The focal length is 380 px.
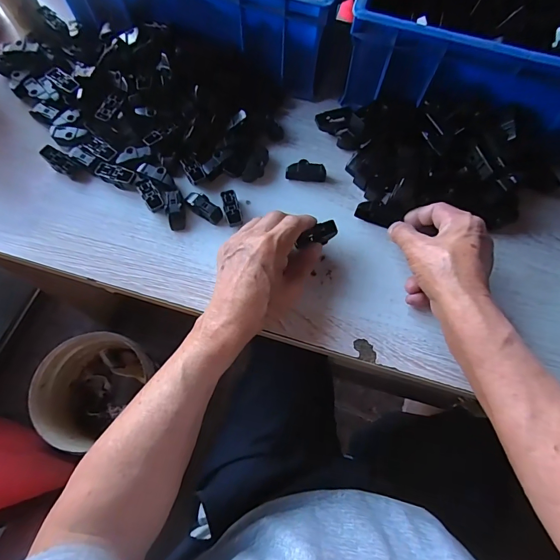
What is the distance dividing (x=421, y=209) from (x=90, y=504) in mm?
409

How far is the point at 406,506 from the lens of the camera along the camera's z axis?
0.371 metres

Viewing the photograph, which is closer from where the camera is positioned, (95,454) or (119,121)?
(95,454)

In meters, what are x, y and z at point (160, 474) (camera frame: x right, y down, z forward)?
(-0.107, 0.173, 0.337)

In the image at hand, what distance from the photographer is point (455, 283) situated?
319mm

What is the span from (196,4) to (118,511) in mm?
500

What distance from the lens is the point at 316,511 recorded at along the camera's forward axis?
36.1 cm

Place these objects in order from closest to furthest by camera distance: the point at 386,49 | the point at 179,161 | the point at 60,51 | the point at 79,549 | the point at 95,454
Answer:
1. the point at 79,549
2. the point at 95,454
3. the point at 386,49
4. the point at 179,161
5. the point at 60,51

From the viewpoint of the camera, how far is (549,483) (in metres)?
0.252

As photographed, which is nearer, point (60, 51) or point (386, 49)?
point (386, 49)

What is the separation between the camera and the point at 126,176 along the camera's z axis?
16.80 inches

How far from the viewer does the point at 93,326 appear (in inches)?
44.99

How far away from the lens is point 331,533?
0.334m

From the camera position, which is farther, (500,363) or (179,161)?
(179,161)

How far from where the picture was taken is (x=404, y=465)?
0.827 metres

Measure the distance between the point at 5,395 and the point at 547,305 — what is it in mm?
1288

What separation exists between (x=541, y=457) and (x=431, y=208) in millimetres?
236

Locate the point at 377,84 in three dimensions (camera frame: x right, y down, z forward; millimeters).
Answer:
(112, -225, 435)

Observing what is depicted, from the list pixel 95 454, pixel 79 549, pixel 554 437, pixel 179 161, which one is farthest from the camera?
pixel 179 161

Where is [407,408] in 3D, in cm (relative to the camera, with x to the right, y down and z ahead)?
(35.7, 36.0, 105.9)

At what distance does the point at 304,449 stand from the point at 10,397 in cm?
98.6

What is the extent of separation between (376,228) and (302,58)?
0.216m

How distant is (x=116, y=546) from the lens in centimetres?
30.6
